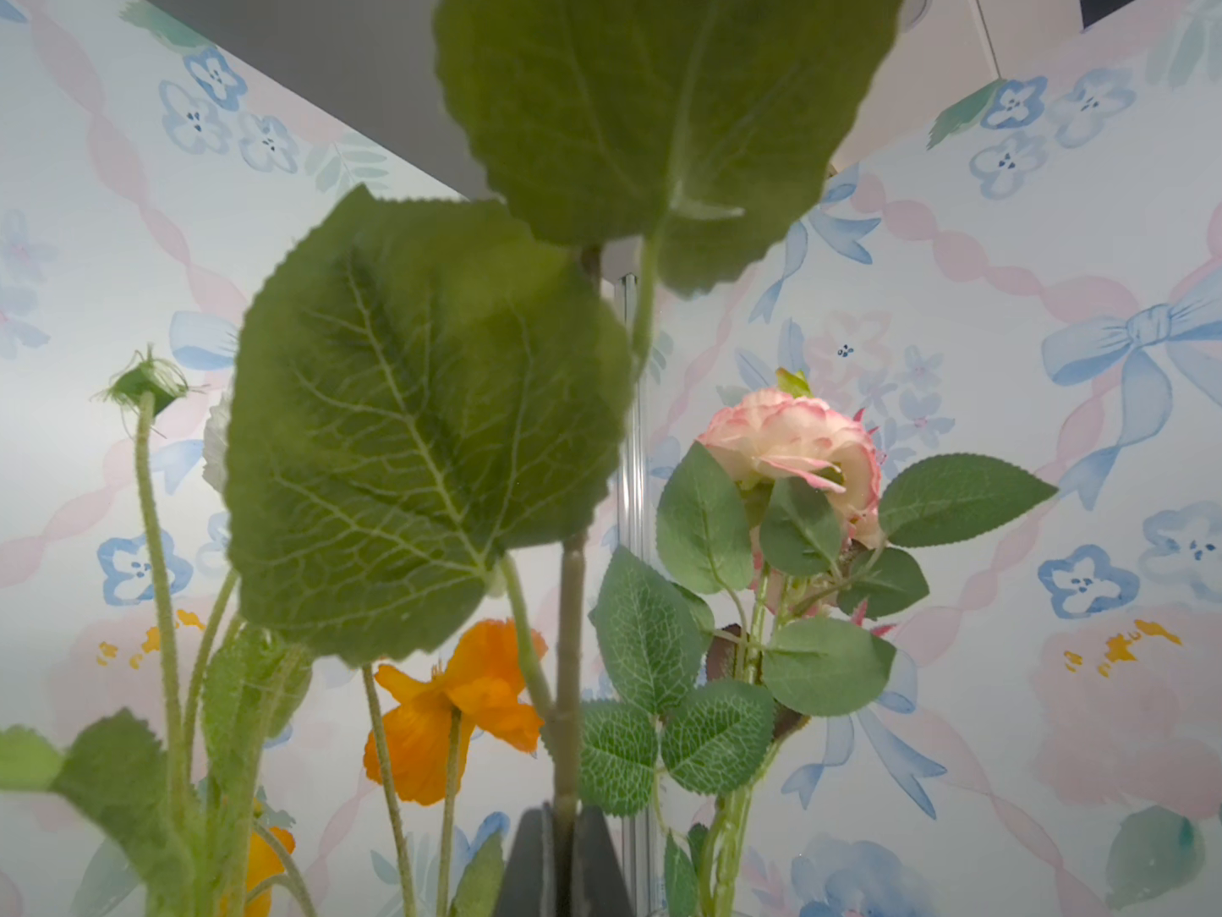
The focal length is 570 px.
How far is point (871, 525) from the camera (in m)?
0.212
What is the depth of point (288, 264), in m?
0.079
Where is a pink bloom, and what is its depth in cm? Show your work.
Position in the image: (771, 438)
Opposite edges: (717, 414), (880, 489)
Apparent size = √((880 - 717)² + (489 - 414)²) = 179 px
Physical size ≈ 6.6 cm
Distance = focal length · physical size / apparent size = 570 · 6.6 / 179 = 21.0 cm
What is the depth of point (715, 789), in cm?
17.1
